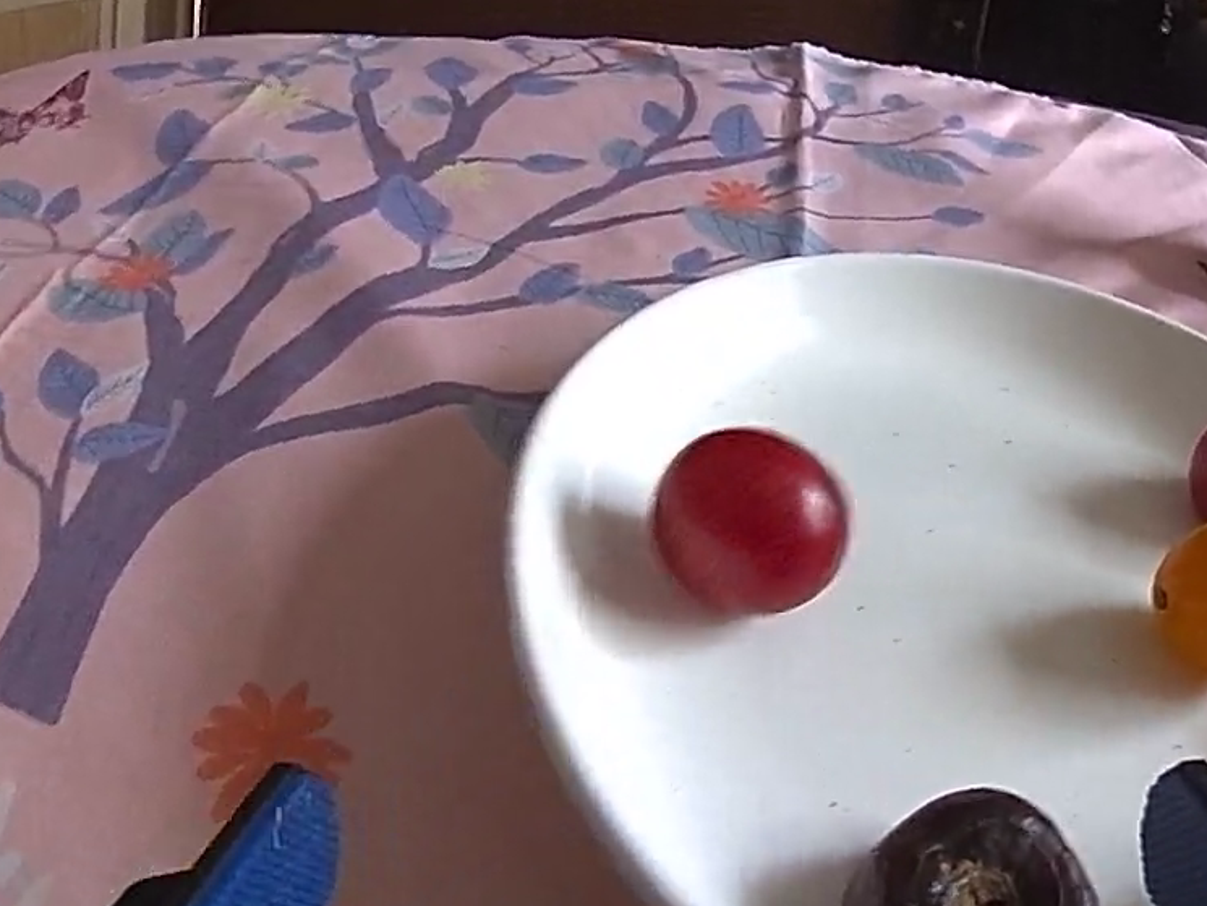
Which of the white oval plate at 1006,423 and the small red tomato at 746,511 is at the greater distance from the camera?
white oval plate
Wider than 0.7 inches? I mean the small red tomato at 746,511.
Yes.
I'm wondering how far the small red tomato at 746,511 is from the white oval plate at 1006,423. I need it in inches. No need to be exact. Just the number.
5
